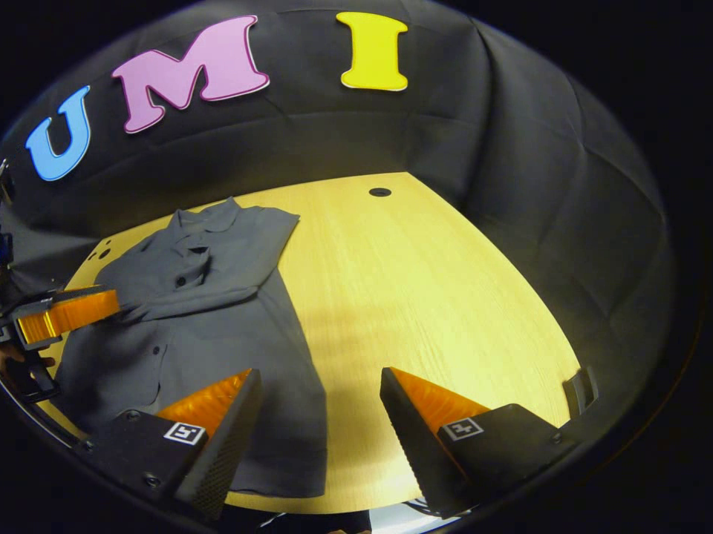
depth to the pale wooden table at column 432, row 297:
0.303 m
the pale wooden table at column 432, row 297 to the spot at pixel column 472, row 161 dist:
0.546 m
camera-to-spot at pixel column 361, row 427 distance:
0.178 m
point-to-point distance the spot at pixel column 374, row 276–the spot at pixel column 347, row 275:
0.039 m
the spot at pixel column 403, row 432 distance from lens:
0.092 m
